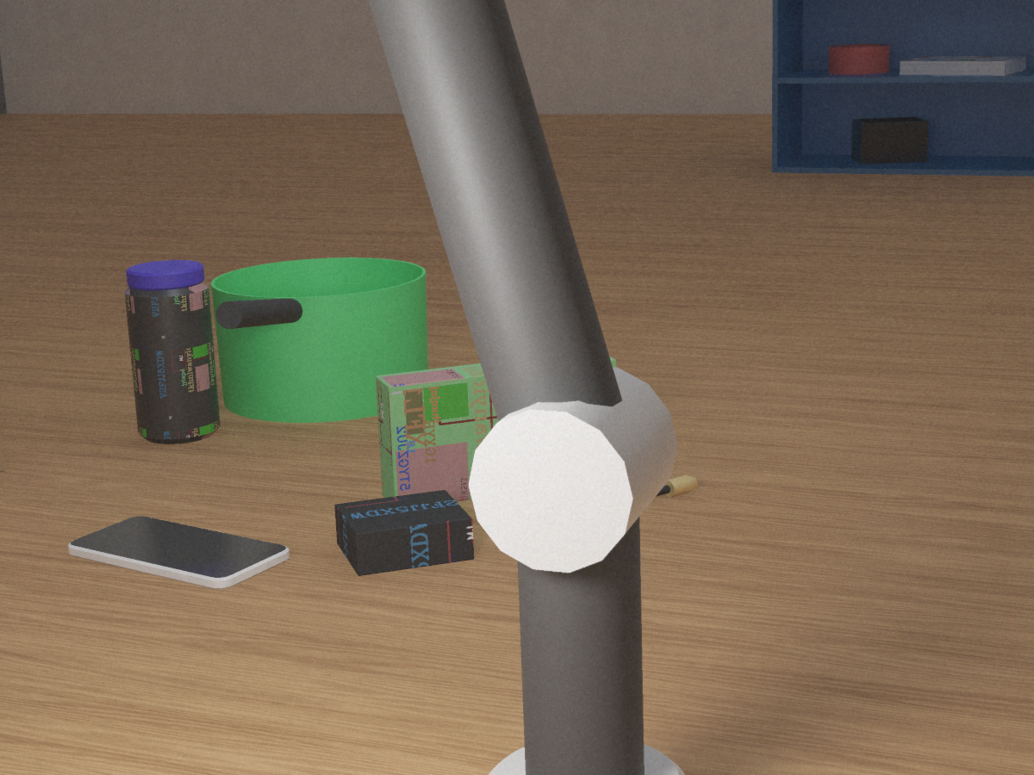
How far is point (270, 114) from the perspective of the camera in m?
4.637

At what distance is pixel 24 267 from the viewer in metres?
2.347

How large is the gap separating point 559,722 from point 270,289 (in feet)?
3.223

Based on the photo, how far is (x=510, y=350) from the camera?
27.04 inches

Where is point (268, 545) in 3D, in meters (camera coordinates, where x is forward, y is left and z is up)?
(1.155, 0.173, -0.110)

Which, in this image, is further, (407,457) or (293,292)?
(293,292)

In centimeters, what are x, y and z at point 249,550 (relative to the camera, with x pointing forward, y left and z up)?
(114.6, 18.4, -11.2)

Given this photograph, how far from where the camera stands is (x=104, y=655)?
0.999 metres

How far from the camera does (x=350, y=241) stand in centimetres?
246.4

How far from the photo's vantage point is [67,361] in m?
1.766

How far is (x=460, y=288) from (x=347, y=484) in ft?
2.085

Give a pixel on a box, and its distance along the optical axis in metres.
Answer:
(403, 532), 1.116 metres

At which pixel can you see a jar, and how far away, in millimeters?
(171,351), 1415 millimeters

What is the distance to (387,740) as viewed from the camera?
876 mm

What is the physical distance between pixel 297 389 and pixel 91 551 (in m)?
0.360

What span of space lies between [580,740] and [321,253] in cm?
171.1

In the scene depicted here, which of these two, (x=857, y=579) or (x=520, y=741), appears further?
(x=857, y=579)

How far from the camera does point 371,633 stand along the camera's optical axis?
1.018 meters

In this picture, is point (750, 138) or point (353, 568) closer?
point (353, 568)
